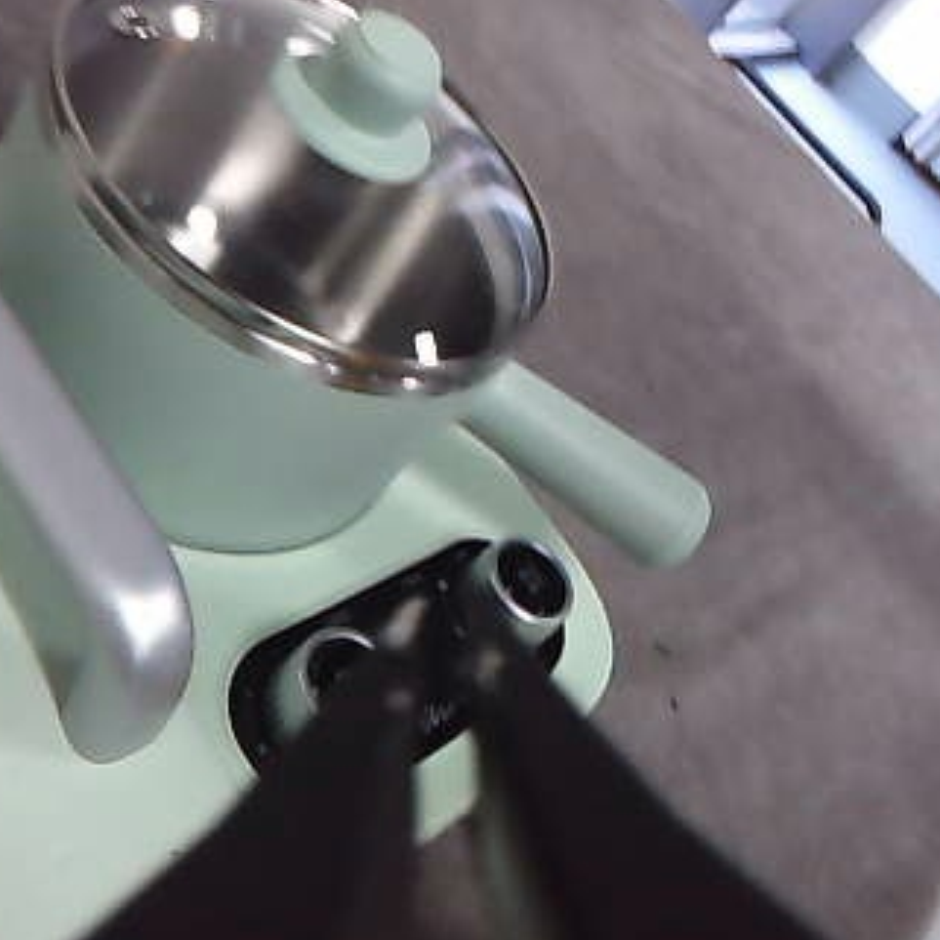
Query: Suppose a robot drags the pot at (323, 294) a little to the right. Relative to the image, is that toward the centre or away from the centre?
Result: Toward the centre.
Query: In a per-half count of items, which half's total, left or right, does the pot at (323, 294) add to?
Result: Left.
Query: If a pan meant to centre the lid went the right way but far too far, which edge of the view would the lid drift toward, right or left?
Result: Right.
